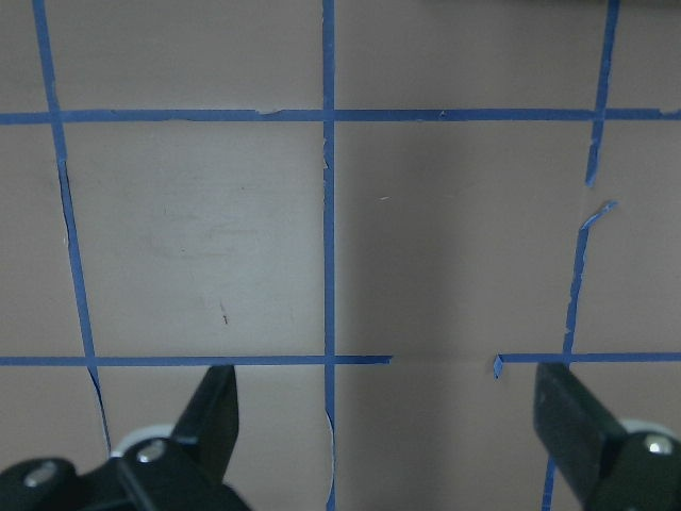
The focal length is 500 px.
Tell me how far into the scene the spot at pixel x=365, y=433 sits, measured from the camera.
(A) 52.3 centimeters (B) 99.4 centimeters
A
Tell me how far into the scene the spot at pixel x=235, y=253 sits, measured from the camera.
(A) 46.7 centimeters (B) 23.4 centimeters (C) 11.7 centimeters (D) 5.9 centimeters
A
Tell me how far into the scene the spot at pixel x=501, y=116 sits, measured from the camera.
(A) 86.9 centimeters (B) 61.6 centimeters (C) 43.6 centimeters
C
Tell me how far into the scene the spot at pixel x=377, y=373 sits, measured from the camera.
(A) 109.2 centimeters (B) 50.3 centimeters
B
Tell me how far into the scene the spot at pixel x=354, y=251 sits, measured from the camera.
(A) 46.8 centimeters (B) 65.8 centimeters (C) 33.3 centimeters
A
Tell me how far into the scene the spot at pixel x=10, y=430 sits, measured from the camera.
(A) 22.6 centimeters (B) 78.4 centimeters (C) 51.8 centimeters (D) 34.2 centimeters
C
